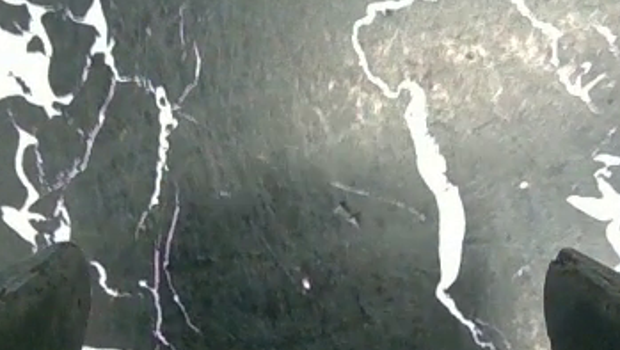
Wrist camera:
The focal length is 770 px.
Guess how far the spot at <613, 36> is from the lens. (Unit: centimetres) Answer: 17.9 centimeters
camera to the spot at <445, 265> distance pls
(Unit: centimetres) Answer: 17.9 centimeters
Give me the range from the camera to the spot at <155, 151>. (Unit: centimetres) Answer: 18.1 centimeters
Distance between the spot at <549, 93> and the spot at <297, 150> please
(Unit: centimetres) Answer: 6.1 centimeters
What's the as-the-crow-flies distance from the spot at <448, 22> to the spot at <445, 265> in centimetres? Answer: 5.7 centimeters
